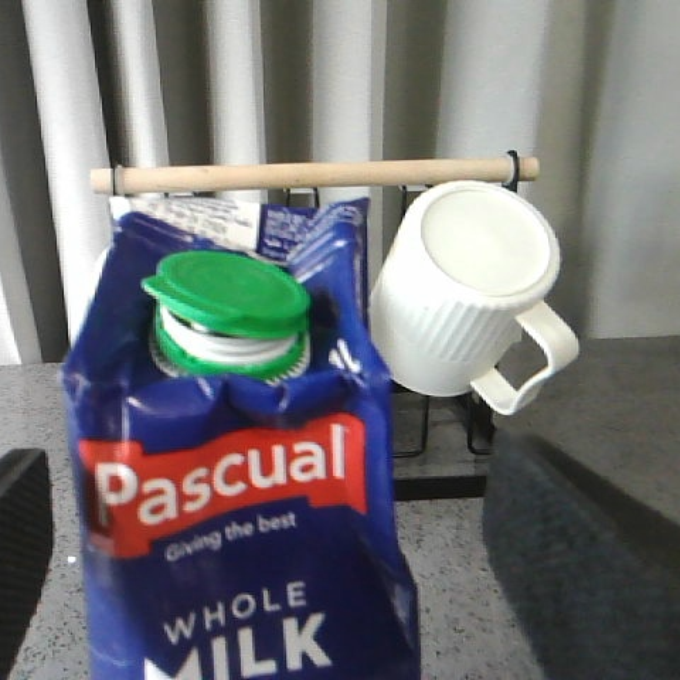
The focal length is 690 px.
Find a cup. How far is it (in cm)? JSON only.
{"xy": [468, 276], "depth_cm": 32.0}
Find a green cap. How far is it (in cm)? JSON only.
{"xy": [231, 293], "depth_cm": 12.8}
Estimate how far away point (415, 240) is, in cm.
32.8
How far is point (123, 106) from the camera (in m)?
0.496
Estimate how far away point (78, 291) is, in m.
0.548
